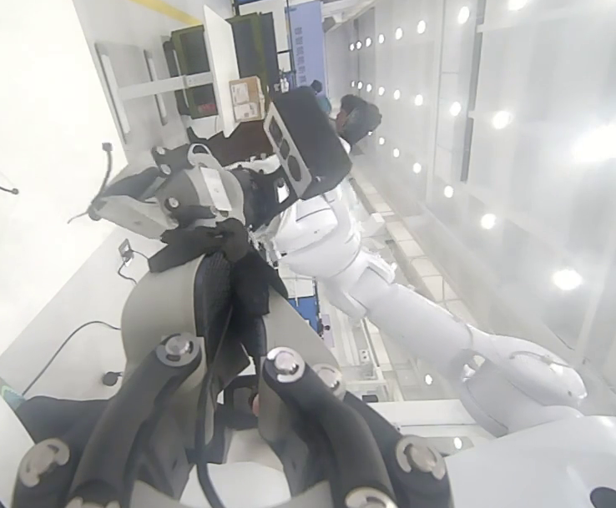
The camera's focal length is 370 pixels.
<question>Can you see whether the point at 608,16 or the point at 37,337 is farther from the camera?</question>
<answer>It's the point at 608,16.</answer>
<question>Next, the distance between the point at 537,432 and the point at 63,213.</question>
<answer>roughly 0.60 m</answer>
<question>which one closer to camera, the point at 378,10 or the point at 63,213?</question>
<answer>It looks like the point at 63,213 is nearer.</answer>
<question>What's the camera's distance to the point at 537,432?</question>
<answer>Its depth is about 0.45 m.</answer>
<question>How far does the point at 143,475 lie from the point of view of this shot?</question>
<answer>Approximately 0.07 m.</answer>
<question>Quick one: depth of the point at 576,213?</question>
<answer>I'd estimate 4.60 m.</answer>
